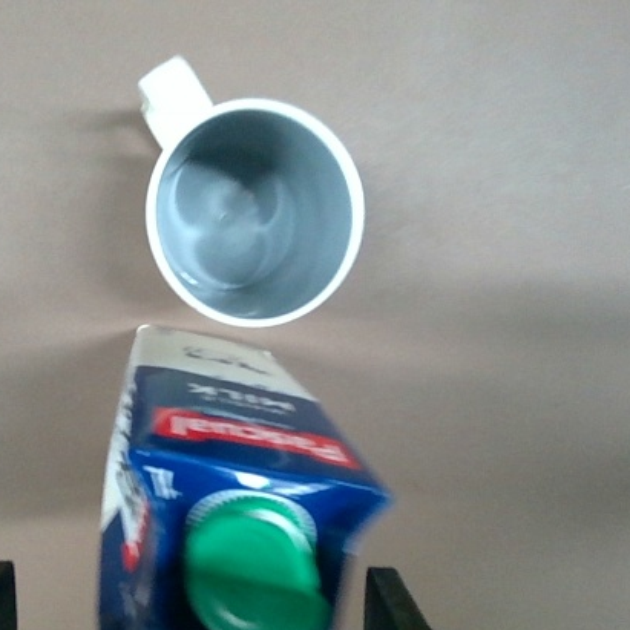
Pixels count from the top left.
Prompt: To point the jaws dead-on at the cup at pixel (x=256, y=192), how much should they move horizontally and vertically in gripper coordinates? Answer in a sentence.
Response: You'd move 2.5 centimeters to the right and 14.4 centimeters up.

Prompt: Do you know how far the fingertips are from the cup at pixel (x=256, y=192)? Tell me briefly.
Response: 21.5 centimeters.

